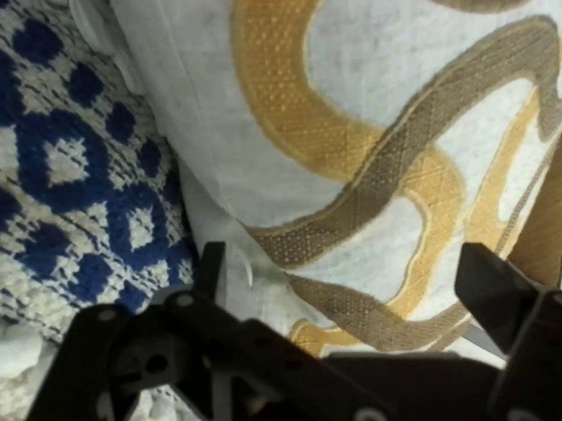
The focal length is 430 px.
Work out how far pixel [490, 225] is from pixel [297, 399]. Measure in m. Around 0.176m.
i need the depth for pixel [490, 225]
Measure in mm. Around 217mm.
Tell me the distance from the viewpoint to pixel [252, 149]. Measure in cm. Around 15.3cm.
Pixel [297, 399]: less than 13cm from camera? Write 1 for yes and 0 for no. 1
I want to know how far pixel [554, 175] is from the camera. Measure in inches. Around 25.5in.
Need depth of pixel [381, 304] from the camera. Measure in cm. Around 20.4cm.
